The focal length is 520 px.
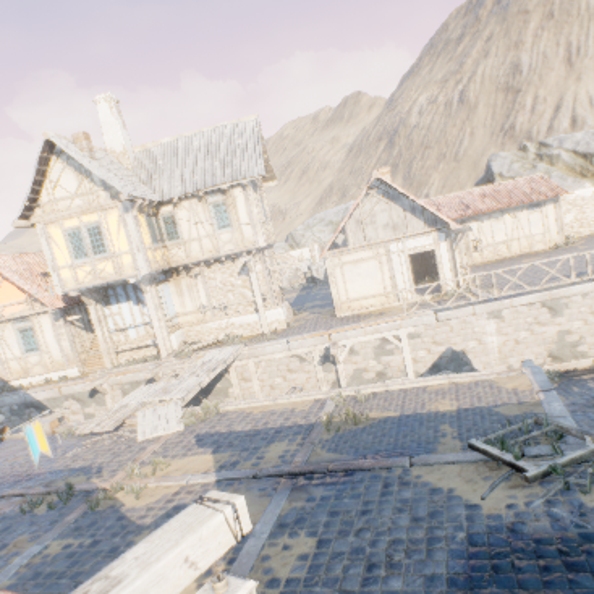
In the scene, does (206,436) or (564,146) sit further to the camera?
(564,146)

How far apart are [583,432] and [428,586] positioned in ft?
13.2

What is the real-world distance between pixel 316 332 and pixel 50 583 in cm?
1490

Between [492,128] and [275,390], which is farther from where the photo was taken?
[492,128]

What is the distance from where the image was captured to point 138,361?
2395 cm

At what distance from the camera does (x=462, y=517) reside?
22.5 ft

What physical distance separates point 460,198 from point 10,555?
31806 millimetres

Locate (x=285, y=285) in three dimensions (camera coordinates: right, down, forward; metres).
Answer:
(-0.97, -0.79, 43.15)

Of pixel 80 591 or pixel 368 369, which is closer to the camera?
pixel 80 591

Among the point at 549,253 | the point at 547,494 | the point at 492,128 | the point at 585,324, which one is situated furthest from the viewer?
the point at 492,128

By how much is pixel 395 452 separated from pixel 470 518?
2.56m

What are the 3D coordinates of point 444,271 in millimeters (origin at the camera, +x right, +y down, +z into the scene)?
(6708, -1096, 23891)

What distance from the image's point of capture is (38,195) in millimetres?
21267

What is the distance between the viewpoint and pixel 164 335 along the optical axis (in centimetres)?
2355

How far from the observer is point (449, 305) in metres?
20.6

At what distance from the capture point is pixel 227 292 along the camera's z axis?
25079mm

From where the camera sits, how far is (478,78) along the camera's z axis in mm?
76638

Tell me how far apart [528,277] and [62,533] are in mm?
21621

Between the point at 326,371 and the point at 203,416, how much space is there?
8786 mm

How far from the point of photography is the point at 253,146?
79.7ft

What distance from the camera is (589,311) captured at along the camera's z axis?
65.9ft

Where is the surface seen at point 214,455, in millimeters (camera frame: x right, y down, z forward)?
(-1784, 3441, 10897)

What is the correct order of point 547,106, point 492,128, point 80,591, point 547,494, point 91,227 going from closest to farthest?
point 80,591
point 547,494
point 91,227
point 547,106
point 492,128
